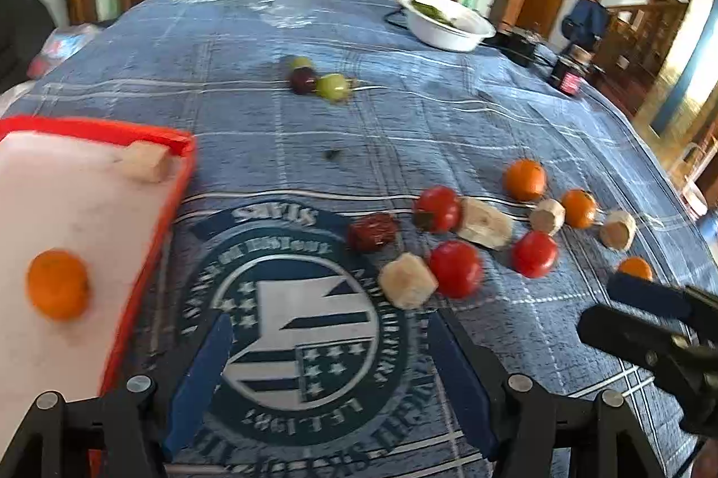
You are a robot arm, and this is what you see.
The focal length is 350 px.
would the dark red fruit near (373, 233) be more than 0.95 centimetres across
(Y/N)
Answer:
Y
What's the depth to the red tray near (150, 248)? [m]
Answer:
0.142 metres
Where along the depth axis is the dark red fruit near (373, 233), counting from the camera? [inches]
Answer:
7.4 inches
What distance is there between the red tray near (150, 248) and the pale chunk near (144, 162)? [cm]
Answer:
7.5 centimetres
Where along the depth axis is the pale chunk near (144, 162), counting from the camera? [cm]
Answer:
18.9 centimetres
